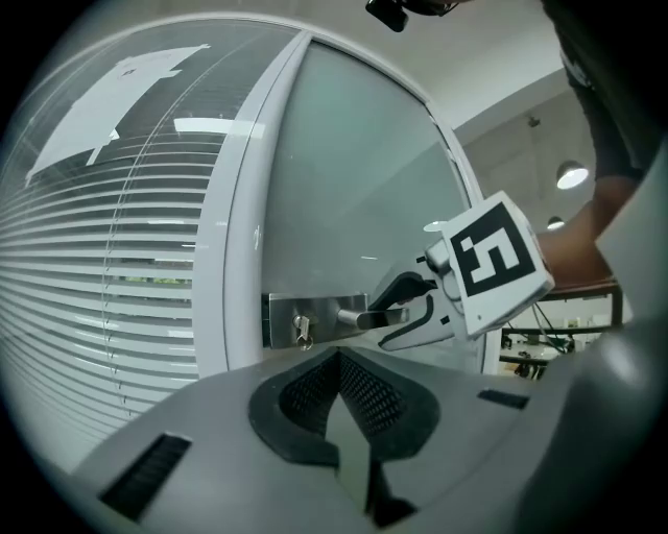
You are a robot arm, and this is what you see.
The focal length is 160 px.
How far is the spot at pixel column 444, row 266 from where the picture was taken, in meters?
0.13 meters, roughly.
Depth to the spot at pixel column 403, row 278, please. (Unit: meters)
Maybe 0.20 meters.
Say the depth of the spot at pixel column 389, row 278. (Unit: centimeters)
Roughly 21 centimeters from the viewpoint.
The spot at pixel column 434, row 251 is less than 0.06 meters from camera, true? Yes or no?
No
